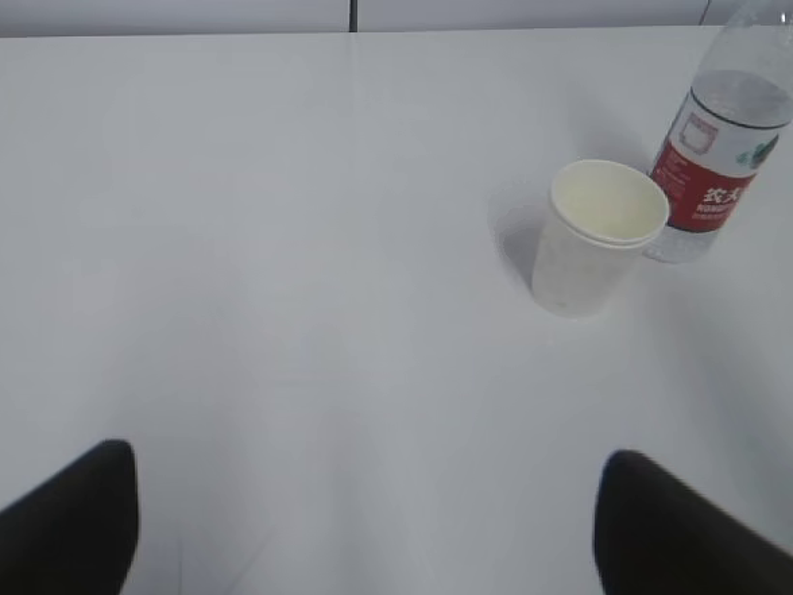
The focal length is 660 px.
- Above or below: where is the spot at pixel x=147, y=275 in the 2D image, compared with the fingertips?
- The spot at pixel x=147, y=275 appears above the fingertips in the 2D image.
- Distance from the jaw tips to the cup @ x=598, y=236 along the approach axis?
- The cup @ x=598, y=236: 266 millimetres.
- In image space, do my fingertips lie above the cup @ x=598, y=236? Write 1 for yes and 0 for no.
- 0.
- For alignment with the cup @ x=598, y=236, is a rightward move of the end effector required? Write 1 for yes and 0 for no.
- 1
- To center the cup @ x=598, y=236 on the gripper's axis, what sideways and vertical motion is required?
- Move 130 millimetres right and 29 millimetres down.
